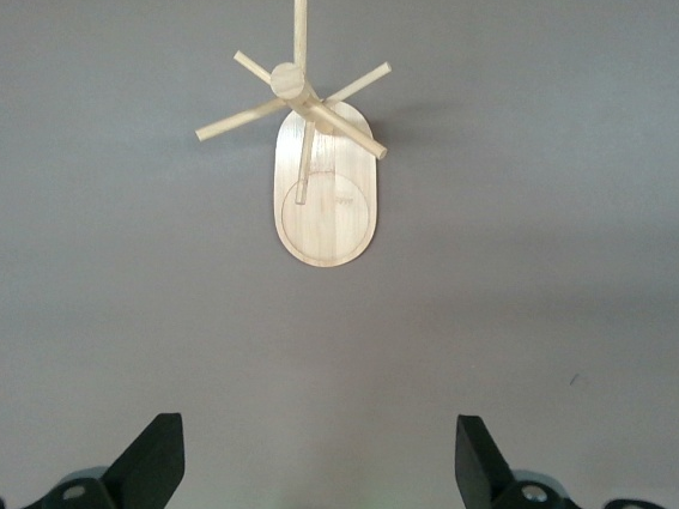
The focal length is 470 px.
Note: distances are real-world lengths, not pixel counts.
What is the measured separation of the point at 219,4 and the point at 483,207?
1.414 feet

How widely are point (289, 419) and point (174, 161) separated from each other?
0.41m

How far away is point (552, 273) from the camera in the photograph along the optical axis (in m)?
0.63

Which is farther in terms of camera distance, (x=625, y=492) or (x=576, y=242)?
(x=625, y=492)

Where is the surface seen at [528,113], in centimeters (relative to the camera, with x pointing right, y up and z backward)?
(24.5, 18.3, -59.9)

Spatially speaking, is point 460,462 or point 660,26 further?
point 660,26

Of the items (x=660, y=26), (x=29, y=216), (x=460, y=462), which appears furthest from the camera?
(x=29, y=216)

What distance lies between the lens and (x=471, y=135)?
0.61m

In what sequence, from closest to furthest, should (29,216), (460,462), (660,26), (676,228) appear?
(460,462) < (660,26) < (676,228) < (29,216)

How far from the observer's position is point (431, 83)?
600 mm

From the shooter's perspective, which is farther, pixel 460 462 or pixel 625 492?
pixel 625 492

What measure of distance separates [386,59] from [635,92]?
32.1cm

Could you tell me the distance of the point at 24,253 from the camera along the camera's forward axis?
0.67 meters

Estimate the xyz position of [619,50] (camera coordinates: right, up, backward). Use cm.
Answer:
(35.3, 25.6, -57.9)

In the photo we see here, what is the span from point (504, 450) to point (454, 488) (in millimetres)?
97

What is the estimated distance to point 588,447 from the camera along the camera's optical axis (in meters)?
0.67

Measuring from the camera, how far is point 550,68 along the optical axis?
588mm

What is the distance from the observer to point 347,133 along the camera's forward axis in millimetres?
352

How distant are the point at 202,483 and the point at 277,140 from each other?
1.755 ft

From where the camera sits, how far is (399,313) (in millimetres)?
652

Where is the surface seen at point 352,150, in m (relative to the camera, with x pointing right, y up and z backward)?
(0.017, 0.136, -0.609)

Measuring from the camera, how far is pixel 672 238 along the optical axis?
24.12 inches

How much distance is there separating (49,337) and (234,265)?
0.30 meters
